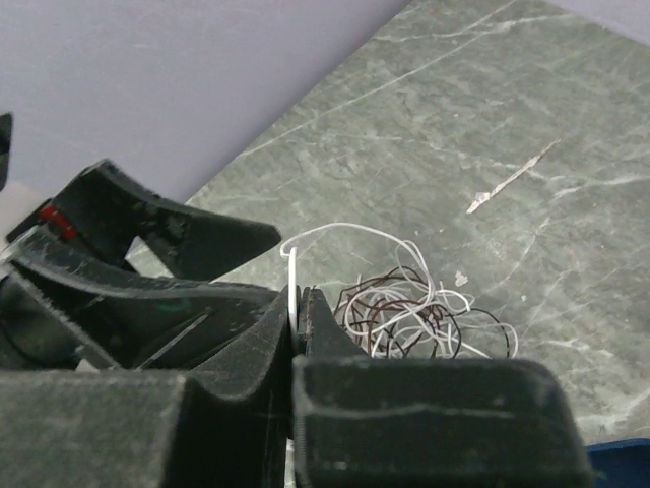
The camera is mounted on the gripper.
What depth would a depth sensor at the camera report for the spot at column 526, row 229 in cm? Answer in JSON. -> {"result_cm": 38.1}
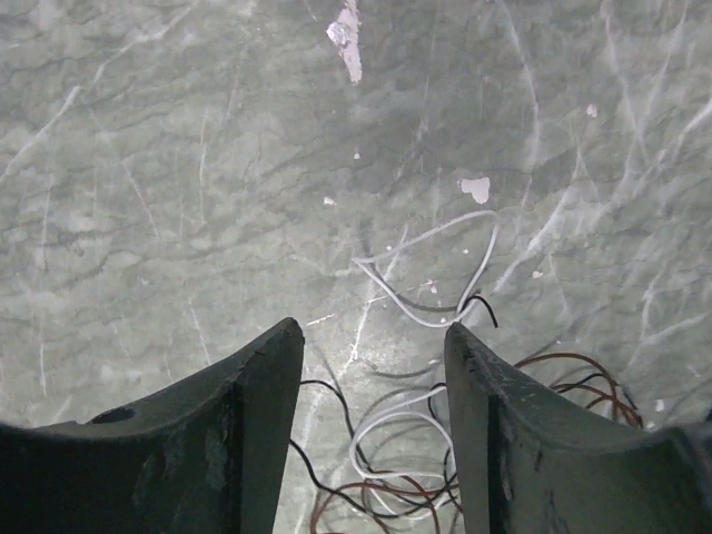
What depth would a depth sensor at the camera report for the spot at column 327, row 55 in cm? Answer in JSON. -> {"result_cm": 19.2}
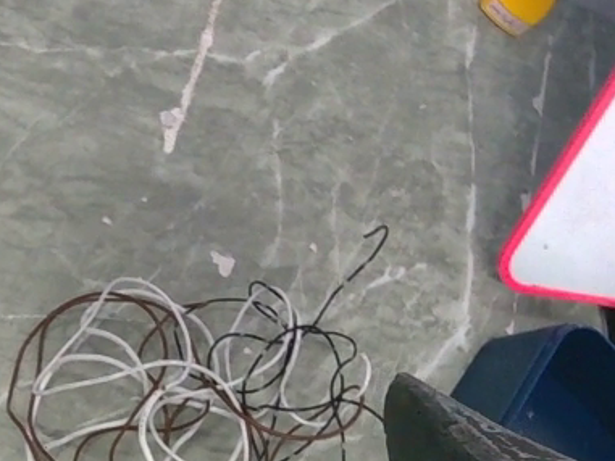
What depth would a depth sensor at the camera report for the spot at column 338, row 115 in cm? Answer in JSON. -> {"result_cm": 41.7}
